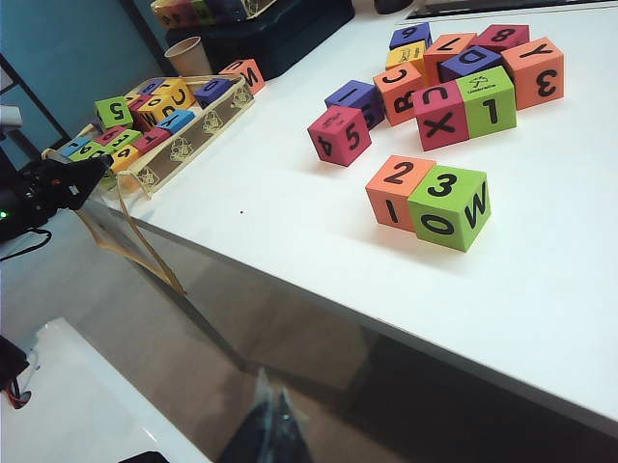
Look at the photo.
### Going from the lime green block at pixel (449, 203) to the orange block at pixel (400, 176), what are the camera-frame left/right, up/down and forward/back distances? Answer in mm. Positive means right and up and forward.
-32, 28, 47

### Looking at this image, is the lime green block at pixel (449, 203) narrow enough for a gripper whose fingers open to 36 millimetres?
no

